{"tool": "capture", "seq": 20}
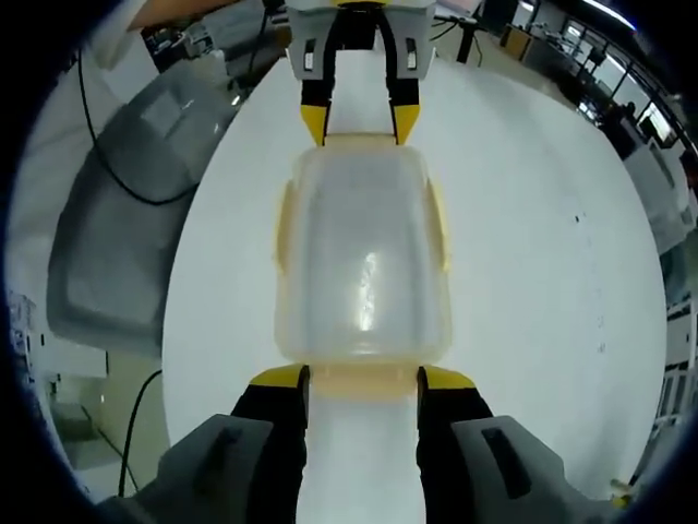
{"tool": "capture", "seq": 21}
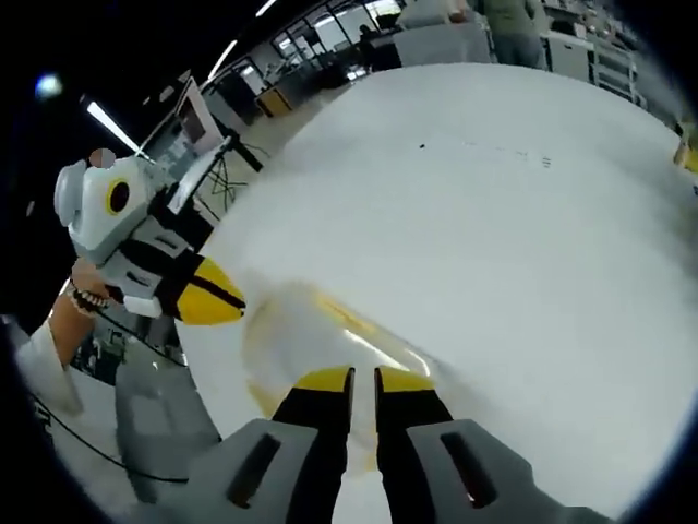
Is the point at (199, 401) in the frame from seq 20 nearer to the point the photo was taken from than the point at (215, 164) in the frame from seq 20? yes
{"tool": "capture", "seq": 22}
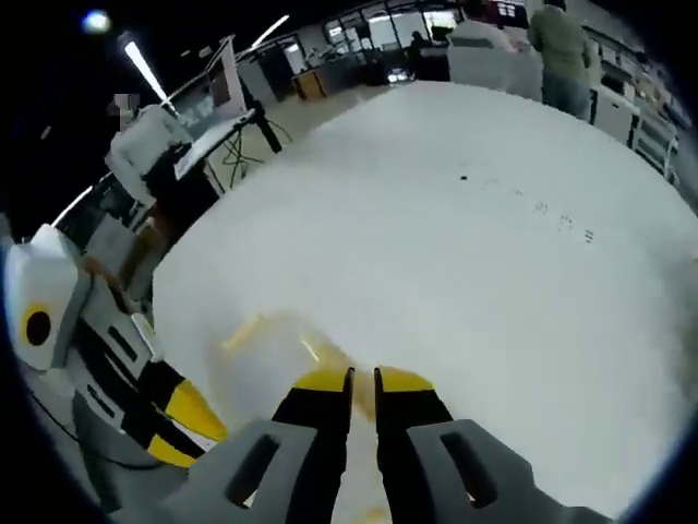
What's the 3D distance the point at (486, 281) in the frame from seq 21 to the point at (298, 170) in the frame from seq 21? approximately 465 millimeters
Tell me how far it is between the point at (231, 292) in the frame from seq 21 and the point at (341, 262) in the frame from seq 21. approximately 161 millimeters
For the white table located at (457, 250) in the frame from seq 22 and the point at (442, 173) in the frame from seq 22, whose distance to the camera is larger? the point at (442, 173) in the frame from seq 22
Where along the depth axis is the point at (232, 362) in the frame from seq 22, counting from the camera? approximately 243 millimeters
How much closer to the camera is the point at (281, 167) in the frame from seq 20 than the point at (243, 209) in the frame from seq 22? 180 millimeters
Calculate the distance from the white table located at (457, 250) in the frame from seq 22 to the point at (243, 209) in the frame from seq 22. approximately 425 millimeters
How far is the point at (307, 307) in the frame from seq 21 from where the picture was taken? approximately 291 millimeters
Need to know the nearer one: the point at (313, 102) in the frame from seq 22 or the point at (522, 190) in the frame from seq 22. the point at (522, 190) in the frame from seq 22
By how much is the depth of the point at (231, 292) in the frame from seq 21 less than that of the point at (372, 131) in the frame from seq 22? 327 millimeters
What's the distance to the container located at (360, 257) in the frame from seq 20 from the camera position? approximately 197 millimeters
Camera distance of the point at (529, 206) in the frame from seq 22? approximately 249 millimeters
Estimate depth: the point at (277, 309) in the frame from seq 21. approximately 313 millimeters
